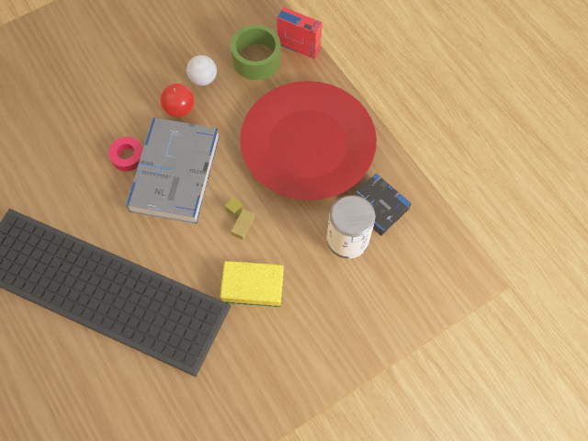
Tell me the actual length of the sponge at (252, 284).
0.10 m

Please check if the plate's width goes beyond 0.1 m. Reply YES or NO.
YES

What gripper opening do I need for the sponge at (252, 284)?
0.07 m

